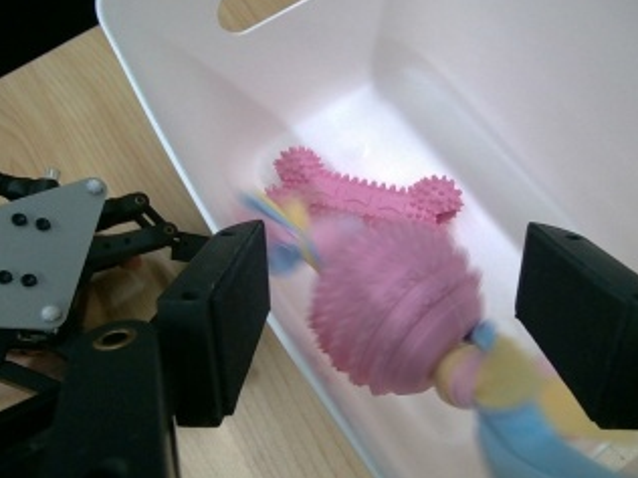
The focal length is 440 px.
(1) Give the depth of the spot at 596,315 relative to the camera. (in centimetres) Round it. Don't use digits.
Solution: Seven centimetres
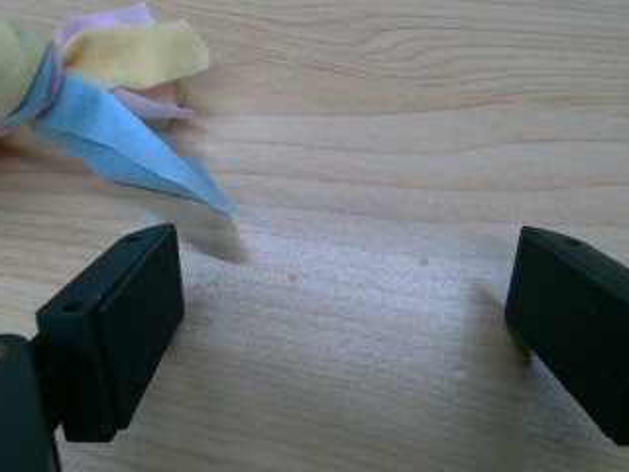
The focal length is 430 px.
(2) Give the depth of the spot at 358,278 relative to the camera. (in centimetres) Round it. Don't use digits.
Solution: Eleven centimetres
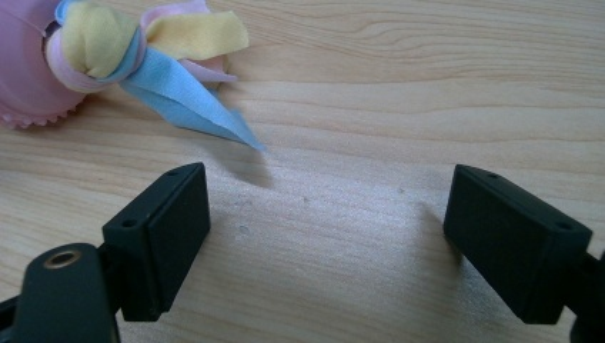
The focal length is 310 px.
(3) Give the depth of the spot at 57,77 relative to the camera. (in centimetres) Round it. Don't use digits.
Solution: Nine centimetres
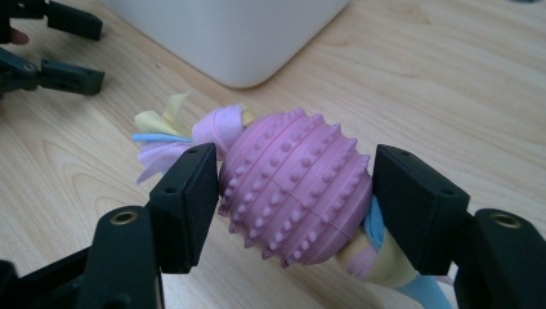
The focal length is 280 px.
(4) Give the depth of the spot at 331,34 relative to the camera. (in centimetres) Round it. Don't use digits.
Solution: Twenty-five centimetres
